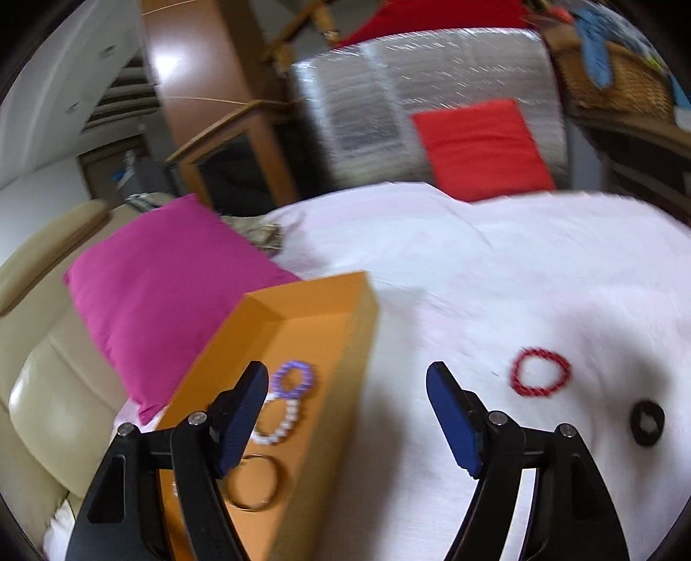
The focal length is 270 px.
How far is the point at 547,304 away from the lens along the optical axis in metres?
0.25

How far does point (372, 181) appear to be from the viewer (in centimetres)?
98.8

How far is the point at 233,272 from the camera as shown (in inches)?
17.31

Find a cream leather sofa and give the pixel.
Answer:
(48, 389)

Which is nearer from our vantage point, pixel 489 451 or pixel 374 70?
pixel 489 451

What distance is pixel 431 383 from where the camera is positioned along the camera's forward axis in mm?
108

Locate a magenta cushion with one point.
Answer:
(164, 293)

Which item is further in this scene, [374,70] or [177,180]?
[177,180]

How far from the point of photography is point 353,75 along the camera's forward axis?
0.71 m

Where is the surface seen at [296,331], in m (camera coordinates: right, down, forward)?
(-0.070, 0.051, 0.377)

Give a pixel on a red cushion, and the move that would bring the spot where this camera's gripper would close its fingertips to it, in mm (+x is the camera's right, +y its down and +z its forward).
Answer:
(484, 146), offset (437, -507, 522)

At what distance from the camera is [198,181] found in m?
0.85

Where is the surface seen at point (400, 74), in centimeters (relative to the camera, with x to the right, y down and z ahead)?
(19.8, -79.0, 67.9)

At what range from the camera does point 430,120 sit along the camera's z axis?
73.7 cm

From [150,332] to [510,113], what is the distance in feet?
3.79

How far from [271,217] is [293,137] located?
413 mm

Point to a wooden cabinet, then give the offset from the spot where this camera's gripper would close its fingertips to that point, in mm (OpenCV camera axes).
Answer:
(233,168), offset (-400, -497, 683)

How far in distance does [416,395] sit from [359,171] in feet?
3.09

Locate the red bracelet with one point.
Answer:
[541,371]

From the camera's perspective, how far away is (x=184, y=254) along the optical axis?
1.326ft

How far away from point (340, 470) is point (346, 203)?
22.31 inches

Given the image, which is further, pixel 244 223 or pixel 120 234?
pixel 244 223

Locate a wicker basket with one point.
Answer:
(622, 81)
